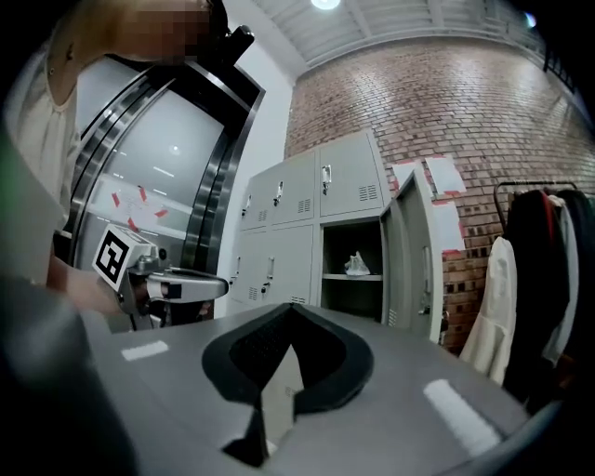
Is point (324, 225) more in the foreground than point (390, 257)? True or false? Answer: false
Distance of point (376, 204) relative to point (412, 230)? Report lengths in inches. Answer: 9 inches
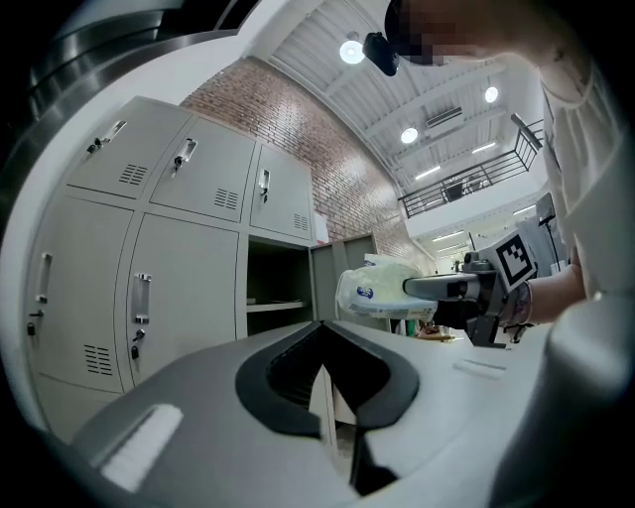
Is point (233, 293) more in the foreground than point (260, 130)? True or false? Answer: true
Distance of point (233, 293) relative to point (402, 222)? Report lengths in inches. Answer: 188 inches
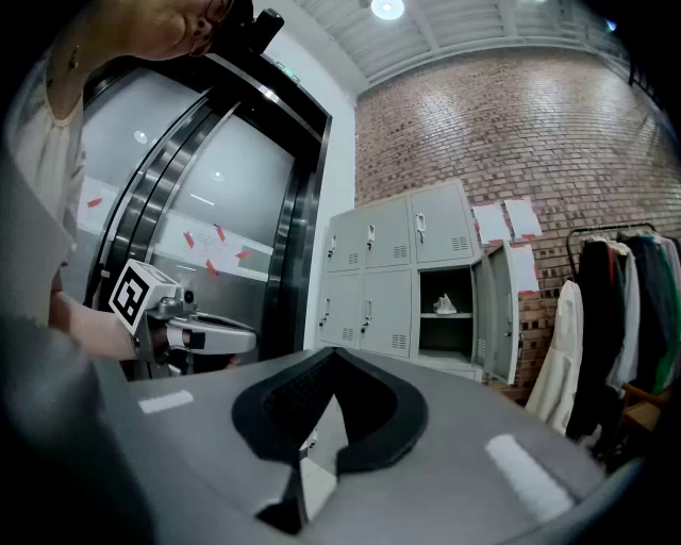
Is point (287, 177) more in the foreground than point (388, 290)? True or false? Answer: false
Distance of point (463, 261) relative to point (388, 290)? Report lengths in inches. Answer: 15 inches
